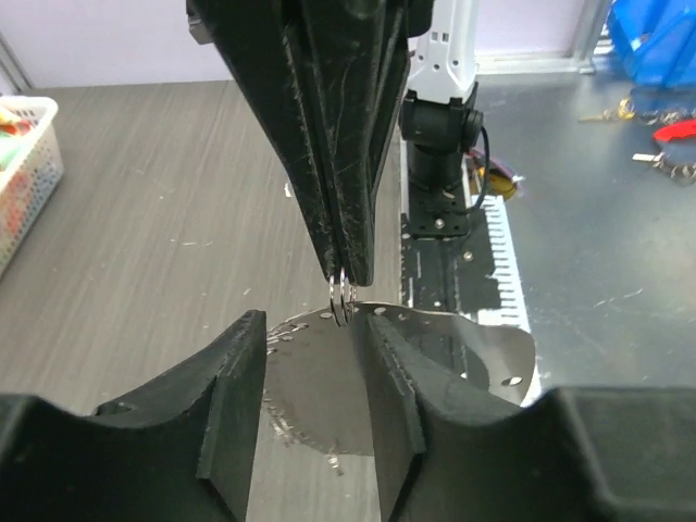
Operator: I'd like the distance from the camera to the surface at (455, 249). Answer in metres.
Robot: 0.558m
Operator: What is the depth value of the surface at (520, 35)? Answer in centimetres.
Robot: 77.8cm
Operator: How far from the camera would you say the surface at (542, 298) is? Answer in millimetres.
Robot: 513mm
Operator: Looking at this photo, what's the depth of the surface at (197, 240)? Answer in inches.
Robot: 23.3in
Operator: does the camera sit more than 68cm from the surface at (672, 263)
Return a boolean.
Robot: false
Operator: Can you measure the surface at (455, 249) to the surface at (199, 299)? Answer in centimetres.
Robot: 30.3cm
